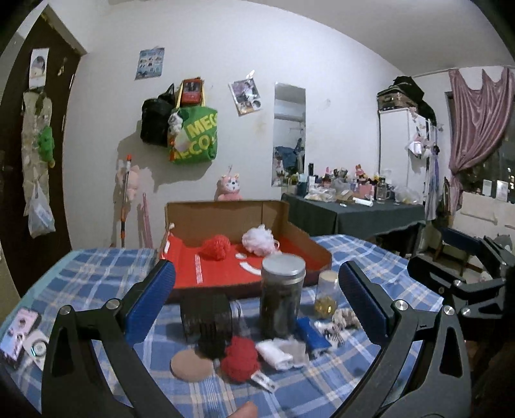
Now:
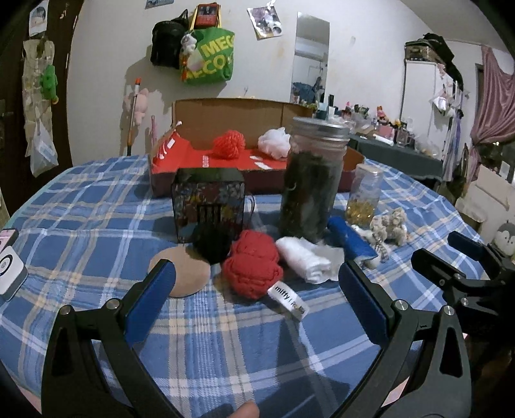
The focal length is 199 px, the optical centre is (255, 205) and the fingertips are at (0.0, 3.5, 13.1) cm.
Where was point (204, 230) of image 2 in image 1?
[207, 346]
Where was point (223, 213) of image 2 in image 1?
[218, 327]
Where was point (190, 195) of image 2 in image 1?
[194, 319]
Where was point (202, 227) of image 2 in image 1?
[205, 343]
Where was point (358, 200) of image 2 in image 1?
[322, 300]
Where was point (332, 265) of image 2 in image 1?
[295, 357]
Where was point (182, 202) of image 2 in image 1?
[189, 323]
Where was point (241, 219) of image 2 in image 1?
[231, 327]
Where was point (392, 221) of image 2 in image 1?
[350, 313]
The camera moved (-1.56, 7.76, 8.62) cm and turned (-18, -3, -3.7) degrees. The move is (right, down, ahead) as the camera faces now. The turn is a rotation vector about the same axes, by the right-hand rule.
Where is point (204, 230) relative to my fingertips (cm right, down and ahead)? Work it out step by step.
Same point in image 1: (207, 346)
Lens distortion: too large to triangulate
Estimated depth ≈ 16.8 cm
Right of the camera = (x − centre x) × depth / focal length = (204 − 255) × 16.8 / 199 = -4.3 cm
Down from the camera = (y − centre y) × depth / focal length = (230 − 205) × 16.8 / 199 = 2.1 cm
From the fingertips = (right, down, depth) − fingertips = (-4.3, 2.1, 16.8) − (0.0, 3.5, 13.1) = (-4.3, -1.4, 3.7) cm
Would the fingertips close on that exact spot? no
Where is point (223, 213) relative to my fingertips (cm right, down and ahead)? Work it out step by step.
Same point in image 1: (218, 327)
Lens distortion: too large to triangulate
Estimated depth ≈ 19.0 cm
Right of the camera = (x − centre x) × depth / focal length = (223 − 255) × 19.0 / 199 = -3.1 cm
Down from the camera = (y − centre y) × depth / focal length = (213 − 205) × 19.0 / 199 = 0.8 cm
From the fingertips = (right, down, depth) − fingertips = (-3.1, 0.8, 19.0) − (0.0, 3.5, 13.1) = (-3.1, -2.7, 5.9) cm
Would the fingertips close on that exact spot? no
